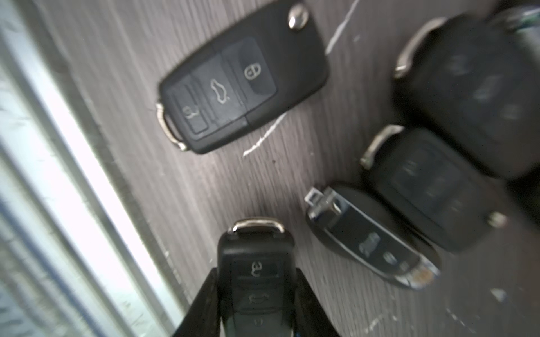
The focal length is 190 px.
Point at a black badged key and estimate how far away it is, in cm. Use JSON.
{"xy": [256, 262], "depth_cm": 7.5}
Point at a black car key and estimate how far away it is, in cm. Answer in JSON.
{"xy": [261, 67], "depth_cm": 6.6}
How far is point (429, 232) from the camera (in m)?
0.079
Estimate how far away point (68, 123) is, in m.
0.090
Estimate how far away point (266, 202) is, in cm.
9.9
